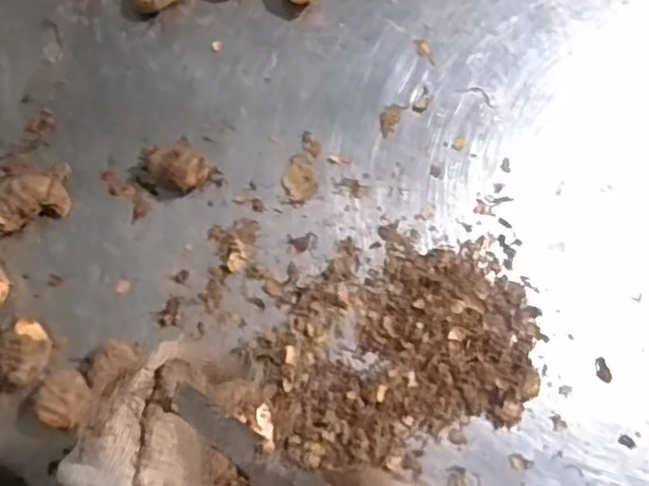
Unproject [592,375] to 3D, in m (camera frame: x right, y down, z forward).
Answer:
(0.211, 0.104, 0.535)

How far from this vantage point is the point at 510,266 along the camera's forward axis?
0.553 metres

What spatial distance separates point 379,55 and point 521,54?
127 millimetres

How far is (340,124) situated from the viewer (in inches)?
22.44

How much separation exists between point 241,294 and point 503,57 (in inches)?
12.17

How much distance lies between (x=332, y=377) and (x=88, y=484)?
243 millimetres

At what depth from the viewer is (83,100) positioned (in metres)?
0.580

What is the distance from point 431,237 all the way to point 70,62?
0.354 metres

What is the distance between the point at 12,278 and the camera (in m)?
0.549

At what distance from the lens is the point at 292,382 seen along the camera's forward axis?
1.732ft

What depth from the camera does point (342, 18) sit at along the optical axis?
592mm

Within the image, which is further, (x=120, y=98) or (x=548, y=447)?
(x=120, y=98)

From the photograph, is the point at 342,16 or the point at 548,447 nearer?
the point at 548,447

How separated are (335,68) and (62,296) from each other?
0.301 m

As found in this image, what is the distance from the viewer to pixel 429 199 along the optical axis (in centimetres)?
56.1

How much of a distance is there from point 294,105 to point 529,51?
0.711 feet

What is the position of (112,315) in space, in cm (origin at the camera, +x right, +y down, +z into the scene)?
(-17.1, 5.8, 54.3)

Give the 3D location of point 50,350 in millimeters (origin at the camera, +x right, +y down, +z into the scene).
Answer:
(-214, 83, 527)

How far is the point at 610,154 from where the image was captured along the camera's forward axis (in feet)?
1.868

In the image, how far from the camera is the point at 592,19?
23.47 inches
